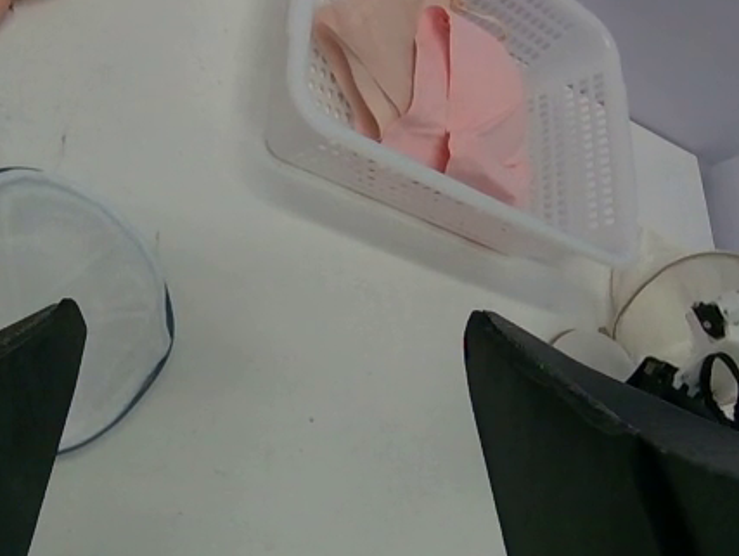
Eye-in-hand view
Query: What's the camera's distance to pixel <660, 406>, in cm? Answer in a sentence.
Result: Relative to the camera, pixel <660, 406> sits at a depth of 10 centimetres.
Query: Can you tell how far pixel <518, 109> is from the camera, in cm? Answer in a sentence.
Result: From where the picture was taken, pixel <518, 109> is about 60 centimetres away.
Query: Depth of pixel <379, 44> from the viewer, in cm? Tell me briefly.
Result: By my estimate, pixel <379, 44> is 54 centimetres from the camera.
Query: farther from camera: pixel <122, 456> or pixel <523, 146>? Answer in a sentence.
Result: Of pixel <122, 456> and pixel <523, 146>, the more distant from the viewpoint is pixel <523, 146>.
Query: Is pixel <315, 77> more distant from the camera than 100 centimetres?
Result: no
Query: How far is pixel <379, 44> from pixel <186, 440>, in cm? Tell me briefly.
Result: Straight-line distance, pixel <379, 44> to pixel <186, 440>: 33 centimetres.
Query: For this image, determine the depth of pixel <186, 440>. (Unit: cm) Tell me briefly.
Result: Along the camera's viewing axis, pixel <186, 440> is 41 centimetres out.
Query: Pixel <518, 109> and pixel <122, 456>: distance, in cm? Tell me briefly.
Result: Pixel <518, 109> and pixel <122, 456> are 42 centimetres apart.
